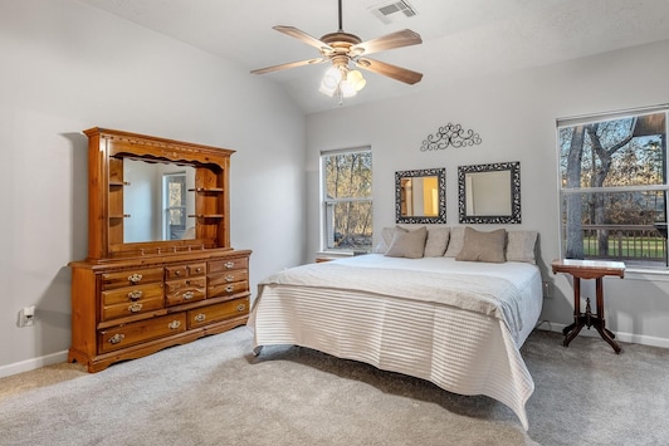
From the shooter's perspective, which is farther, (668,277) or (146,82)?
(146,82)

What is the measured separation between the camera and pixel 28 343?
9.94 ft

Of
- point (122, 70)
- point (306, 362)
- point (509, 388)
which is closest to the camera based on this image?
point (509, 388)

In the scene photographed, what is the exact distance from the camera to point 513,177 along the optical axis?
13.0 ft

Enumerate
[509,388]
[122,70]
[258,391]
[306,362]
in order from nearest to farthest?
[509,388] → [258,391] → [306,362] → [122,70]

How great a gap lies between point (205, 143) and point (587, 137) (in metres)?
4.02

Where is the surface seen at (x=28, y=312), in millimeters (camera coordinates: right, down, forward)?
(-2344, 687, 3014)

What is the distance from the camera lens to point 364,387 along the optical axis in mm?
2543

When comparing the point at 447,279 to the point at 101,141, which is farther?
the point at 101,141

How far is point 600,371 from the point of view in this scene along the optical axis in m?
2.72

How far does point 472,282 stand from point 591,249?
6.90 ft

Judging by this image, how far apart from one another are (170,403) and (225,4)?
127 inches

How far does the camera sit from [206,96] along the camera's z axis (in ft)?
14.1

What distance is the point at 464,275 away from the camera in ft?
8.90

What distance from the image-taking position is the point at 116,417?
88.1 inches

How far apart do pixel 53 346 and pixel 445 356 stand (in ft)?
10.1

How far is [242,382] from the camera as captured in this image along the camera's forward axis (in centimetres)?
267

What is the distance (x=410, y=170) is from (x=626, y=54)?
92.5 inches

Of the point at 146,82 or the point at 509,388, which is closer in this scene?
the point at 509,388

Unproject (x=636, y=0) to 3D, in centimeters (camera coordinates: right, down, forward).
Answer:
(249, -183, 303)

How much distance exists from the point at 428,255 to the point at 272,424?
103 inches

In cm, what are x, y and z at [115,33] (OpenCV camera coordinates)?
(-198, -172, 354)

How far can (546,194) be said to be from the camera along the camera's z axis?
3796 mm
